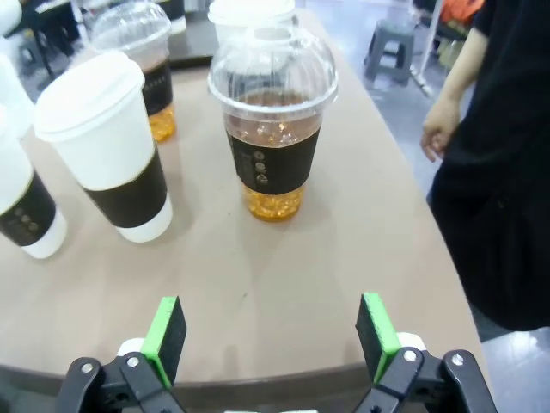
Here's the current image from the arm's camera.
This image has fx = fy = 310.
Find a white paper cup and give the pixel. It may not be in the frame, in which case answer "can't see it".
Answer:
(107, 142)
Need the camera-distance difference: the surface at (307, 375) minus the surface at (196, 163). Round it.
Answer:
-15 cm
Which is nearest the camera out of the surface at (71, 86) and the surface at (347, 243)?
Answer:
the surface at (71, 86)
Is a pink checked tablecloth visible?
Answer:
no
